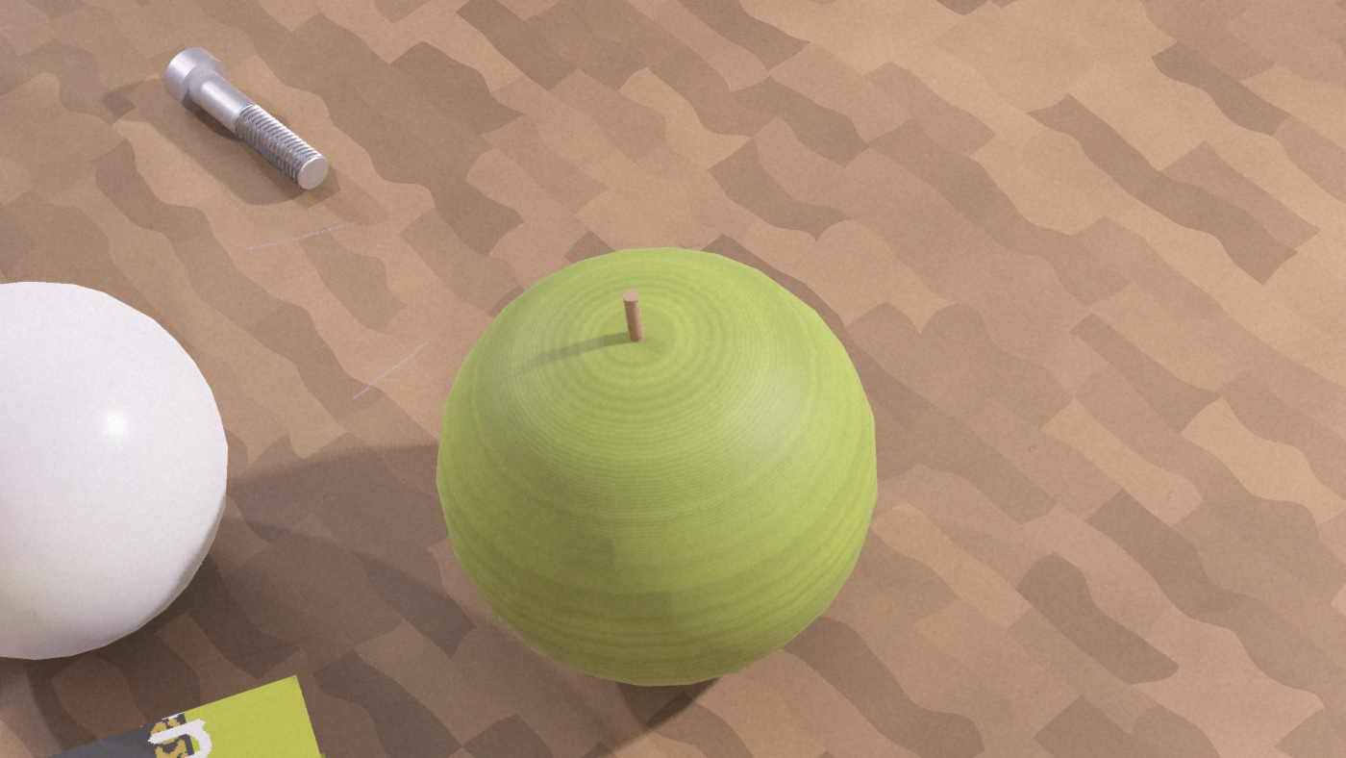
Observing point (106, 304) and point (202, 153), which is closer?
point (106, 304)

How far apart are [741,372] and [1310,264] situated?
146 millimetres

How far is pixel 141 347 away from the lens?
0.481m

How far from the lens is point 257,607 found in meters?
0.513

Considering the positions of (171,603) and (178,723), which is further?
(171,603)

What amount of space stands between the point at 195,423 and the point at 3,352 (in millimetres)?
35

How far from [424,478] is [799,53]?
13.0 centimetres

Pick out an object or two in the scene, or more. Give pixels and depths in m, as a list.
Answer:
- bolt (241,115): 0.581 m

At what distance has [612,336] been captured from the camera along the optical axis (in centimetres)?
45.4

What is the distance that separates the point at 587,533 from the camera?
1.464ft

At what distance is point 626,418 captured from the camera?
1.463 ft

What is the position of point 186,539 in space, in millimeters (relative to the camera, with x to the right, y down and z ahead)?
(-84, 28, 482)

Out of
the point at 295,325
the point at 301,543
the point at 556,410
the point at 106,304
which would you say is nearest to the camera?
the point at 556,410

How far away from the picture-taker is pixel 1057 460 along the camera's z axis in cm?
51.7

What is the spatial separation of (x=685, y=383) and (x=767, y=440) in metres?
0.016

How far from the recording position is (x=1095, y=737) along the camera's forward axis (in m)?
0.479

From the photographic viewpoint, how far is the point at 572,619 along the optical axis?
455 mm

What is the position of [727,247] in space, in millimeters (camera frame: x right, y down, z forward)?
(11, -26, 558)
